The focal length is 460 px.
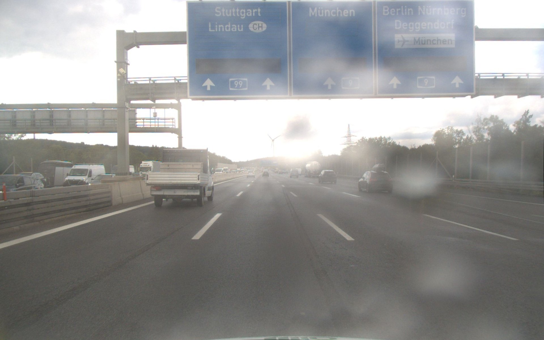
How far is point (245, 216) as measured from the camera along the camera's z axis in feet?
51.2

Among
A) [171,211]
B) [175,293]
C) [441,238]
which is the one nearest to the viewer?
[175,293]

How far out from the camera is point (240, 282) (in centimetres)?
640

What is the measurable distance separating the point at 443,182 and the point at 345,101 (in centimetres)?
2464

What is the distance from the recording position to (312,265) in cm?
747

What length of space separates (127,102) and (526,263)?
79.4ft

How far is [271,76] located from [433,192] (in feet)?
49.5

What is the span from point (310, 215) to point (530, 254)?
8.13 metres

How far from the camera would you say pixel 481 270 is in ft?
23.4

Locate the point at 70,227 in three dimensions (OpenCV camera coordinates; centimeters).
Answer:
(-559, 154, 1239)

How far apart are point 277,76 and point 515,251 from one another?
1985 cm

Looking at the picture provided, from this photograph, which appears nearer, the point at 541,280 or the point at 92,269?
the point at 541,280

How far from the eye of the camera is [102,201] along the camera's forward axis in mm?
17629

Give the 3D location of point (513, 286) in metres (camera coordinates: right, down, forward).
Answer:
(3.26, 1.55, 6.29)

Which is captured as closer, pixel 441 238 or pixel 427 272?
pixel 427 272

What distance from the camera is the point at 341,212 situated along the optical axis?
17.1 meters

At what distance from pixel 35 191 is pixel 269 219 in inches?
271

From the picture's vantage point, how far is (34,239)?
10.2 m

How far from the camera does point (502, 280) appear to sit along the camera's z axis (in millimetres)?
6482

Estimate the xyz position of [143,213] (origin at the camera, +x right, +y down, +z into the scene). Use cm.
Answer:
(-466, 155, 1609)

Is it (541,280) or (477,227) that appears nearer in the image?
(541,280)

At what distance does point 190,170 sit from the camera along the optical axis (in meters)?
18.0

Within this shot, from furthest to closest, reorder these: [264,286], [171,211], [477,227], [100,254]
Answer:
[171,211]
[477,227]
[100,254]
[264,286]
